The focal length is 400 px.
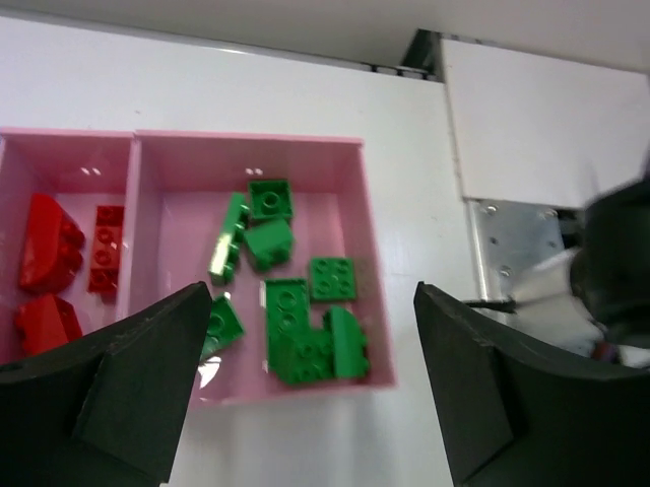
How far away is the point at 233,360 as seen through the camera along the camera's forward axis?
27.8 centimetres

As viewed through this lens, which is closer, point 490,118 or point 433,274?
point 433,274

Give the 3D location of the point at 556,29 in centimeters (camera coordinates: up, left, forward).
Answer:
(23.4, -24.8, 43.0)

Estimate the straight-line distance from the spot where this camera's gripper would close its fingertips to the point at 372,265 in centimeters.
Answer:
11.7

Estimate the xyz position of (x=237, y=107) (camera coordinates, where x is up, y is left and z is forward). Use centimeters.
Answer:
(12.3, 8.2, 35.7)

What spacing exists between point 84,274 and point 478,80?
0.412 m

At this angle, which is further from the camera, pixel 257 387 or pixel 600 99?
pixel 600 99

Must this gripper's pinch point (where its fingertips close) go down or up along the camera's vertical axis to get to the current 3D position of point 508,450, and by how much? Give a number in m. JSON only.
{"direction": "down", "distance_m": 0.021}

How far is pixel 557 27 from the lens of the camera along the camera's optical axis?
42.7cm

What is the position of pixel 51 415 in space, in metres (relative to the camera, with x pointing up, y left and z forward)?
(-0.029, 0.046, 0.065)

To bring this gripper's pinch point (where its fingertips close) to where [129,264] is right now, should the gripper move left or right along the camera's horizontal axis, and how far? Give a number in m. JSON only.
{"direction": "left", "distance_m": 0.105}

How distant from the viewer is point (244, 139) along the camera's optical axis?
0.262 metres

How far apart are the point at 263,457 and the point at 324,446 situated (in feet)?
0.137

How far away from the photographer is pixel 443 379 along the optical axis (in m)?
0.116

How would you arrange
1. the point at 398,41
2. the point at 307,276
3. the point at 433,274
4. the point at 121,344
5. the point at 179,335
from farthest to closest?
the point at 398,41 > the point at 433,274 > the point at 307,276 > the point at 179,335 > the point at 121,344

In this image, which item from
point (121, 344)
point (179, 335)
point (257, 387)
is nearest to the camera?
point (121, 344)

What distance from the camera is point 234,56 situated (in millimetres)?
377

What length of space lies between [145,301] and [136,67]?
0.224 metres

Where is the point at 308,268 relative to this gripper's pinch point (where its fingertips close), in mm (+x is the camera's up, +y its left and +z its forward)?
(0, 9, 153)

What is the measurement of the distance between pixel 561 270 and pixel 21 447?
0.302m

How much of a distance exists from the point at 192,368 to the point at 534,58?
0.499 metres

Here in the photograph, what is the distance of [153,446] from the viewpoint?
0.337 feet

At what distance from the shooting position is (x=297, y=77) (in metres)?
0.383

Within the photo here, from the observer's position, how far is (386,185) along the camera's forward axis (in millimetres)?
359

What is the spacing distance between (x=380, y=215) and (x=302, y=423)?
0.177 m

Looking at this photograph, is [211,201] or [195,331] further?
[211,201]

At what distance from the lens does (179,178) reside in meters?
0.295
